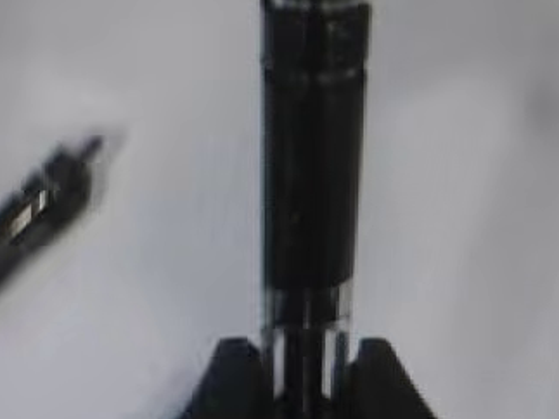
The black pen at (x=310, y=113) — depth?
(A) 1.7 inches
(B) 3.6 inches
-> (B)
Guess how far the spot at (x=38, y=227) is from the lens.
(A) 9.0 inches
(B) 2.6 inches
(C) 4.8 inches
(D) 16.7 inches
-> (A)
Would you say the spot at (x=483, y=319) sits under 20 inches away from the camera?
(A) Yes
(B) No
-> (A)
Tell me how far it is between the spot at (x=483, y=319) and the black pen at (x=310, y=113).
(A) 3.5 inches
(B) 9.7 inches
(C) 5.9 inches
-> (C)
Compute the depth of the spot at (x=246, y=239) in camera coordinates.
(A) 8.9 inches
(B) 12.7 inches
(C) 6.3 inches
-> (A)
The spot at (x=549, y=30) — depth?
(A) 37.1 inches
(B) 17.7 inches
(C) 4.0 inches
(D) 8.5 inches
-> (D)
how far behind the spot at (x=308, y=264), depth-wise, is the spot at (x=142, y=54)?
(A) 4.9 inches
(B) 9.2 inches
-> (A)
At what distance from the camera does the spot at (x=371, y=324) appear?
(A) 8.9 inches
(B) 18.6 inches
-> (A)
